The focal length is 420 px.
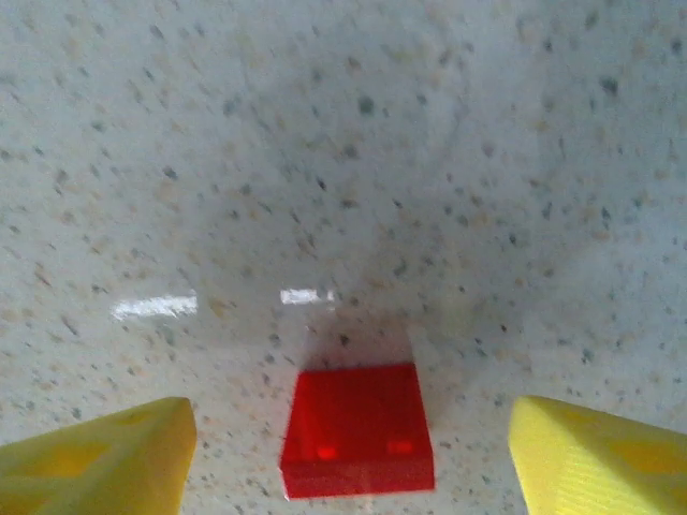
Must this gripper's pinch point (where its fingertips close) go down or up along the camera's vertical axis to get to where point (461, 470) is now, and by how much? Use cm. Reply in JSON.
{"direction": "down", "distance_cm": 2.9}

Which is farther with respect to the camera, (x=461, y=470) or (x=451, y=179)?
(x=461, y=470)

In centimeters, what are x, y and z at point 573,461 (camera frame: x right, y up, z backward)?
(3.8, -3.3, -6.8)

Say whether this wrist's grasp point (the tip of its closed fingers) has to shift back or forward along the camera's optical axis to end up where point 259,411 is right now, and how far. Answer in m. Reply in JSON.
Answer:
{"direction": "forward", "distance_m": 0.027}

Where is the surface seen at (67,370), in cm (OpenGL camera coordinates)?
(-7.8, -3.1, -11.7)

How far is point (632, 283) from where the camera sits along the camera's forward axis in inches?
4.02

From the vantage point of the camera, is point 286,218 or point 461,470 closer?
point 286,218

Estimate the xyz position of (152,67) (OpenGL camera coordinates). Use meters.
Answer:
(-0.040, 0.041, -0.087)

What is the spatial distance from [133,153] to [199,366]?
5.8cm

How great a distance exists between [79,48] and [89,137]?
1.8 cm

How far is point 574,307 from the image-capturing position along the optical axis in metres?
0.105

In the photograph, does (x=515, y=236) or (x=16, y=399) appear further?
(x=16, y=399)

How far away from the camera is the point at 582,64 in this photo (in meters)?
0.085

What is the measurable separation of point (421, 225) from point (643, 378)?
75mm

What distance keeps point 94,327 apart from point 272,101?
0.076 m

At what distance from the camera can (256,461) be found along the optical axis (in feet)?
0.418

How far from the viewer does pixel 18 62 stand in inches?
3.46

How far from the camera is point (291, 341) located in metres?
0.111

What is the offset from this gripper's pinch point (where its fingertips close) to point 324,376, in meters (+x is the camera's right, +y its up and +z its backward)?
(-0.007, 0.004, -0.019)

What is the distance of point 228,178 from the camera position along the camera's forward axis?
96mm

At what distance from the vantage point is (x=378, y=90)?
88mm

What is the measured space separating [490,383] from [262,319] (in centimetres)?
6.4

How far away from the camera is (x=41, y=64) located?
3.46 inches

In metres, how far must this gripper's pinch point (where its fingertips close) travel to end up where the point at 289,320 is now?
0.030
